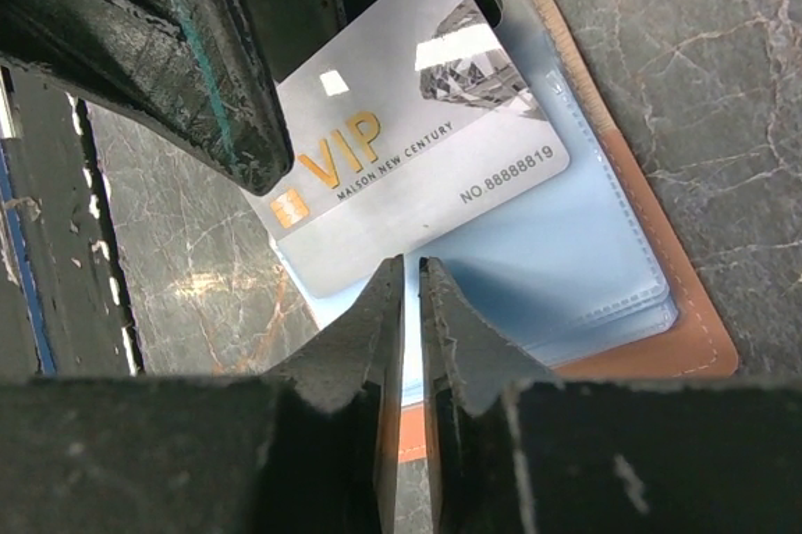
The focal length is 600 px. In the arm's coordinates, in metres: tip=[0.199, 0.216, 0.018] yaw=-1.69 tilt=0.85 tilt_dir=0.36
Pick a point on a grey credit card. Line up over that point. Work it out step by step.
Grey credit card: pixel (422, 134)
Going straight down, the gripper lands at: (435, 257)
Gap right in the picture ≈ 0.004 m
Gap up in the picture ≈ 0.034 m
Picture right, in the arm's axes = (cos(yaw), sin(yaw)) = (cos(-1.69), sin(-1.69)) = (-0.119, -0.993)
Picture up, in the arm's axes = (-sin(yaw), cos(yaw)) = (0.993, -0.119)
Move = gap right × picture right + gap up × picture up = 0.004 × (-0.119, -0.993) + 0.034 × (0.993, -0.119) = (0.033, -0.008) m
Goal = tip + move = (0.199, 0.216) + (0.033, -0.008) = (0.232, 0.208) m
Distance to move = √(0.033² + (-0.008)²) = 0.034 m
Lined up before moving (within 0.02 m)? 0.034 ≥ 0.02, so no
